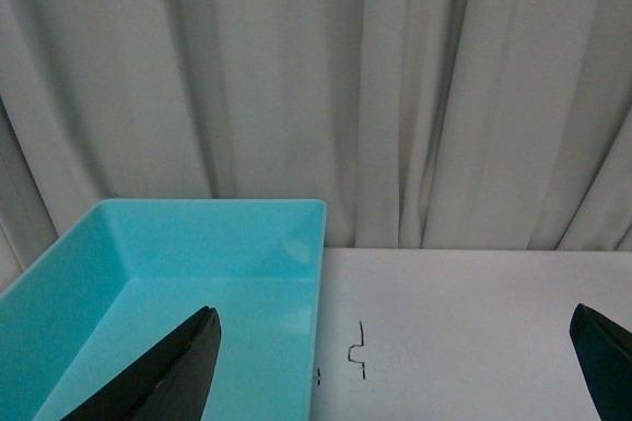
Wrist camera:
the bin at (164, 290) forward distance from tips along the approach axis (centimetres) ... 30.5
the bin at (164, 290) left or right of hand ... left
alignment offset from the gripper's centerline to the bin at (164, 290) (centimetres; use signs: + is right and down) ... (-21.5, 24.4)
